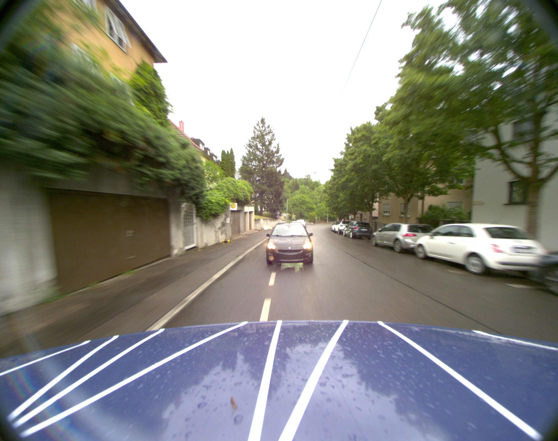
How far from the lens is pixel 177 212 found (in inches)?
300

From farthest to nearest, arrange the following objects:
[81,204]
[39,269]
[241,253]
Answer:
[241,253], [81,204], [39,269]

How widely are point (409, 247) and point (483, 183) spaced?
757 centimetres

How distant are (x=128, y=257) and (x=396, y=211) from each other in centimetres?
2451

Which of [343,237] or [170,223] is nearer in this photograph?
[170,223]

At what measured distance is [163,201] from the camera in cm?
683

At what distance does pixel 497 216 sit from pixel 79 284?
57.4ft

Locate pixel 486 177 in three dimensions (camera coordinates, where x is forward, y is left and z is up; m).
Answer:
(11.33, -11.94, 2.62)

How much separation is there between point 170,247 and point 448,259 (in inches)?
380

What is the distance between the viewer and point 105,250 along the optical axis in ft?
15.5

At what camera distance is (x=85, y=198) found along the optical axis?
4.21 metres

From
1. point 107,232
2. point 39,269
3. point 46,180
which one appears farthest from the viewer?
point 107,232

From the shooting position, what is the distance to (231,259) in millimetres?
8423

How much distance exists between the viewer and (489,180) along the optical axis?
11.2m

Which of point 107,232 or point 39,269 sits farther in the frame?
point 107,232

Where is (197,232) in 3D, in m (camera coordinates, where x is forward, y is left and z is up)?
(9.42, 3.97, -0.46)

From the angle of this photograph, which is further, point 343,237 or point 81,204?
point 343,237

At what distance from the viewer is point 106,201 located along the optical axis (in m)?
4.73

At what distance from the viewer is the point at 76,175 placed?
3.57 meters

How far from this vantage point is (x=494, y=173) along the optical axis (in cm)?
1089

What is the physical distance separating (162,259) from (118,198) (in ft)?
8.55

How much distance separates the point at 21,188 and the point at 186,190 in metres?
3.68

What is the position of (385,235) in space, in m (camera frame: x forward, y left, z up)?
(10.51, -5.66, -0.71)
